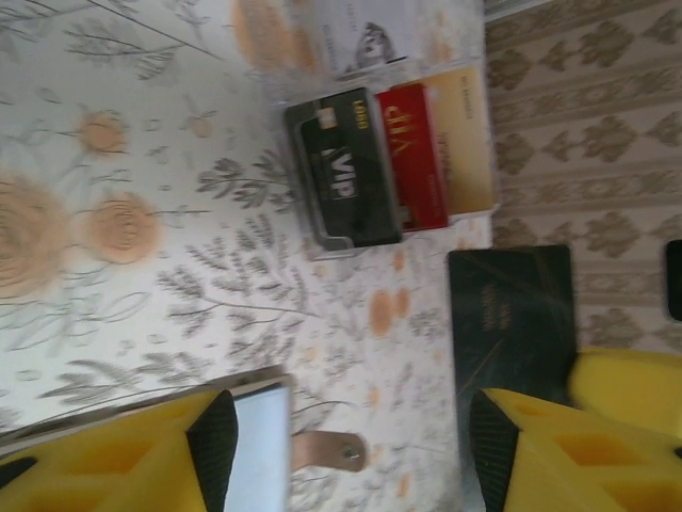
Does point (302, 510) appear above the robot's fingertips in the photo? No.
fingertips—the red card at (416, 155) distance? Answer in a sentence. Distance from the claw tips to the red card at (416, 155) is estimated at 18.8 cm.
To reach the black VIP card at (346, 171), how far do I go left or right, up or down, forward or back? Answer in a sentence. To land the fingertips on the black VIP card at (346, 171), translate the gripper 0.1 cm to the left, 1.0 cm up and 17.3 cm forward.
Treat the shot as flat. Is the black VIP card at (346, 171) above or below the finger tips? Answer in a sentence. In the shot, the black VIP card at (346, 171) is above the finger tips.
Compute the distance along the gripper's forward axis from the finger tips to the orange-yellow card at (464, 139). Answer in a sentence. Ignoring sideways offset, the orange-yellow card at (464, 139) is ahead of the fingertips along the gripper's pointing direction by 19.6 cm.
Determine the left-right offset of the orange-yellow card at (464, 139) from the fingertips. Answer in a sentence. To be in line with the orange-yellow card at (464, 139), the fingertips should slide 7.2 cm to the right.
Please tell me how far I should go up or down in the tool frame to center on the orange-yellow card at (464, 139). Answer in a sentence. The gripper's vertical error to the orange-yellow card at (464, 139), expressed in its own frame, is 2.5 cm up.
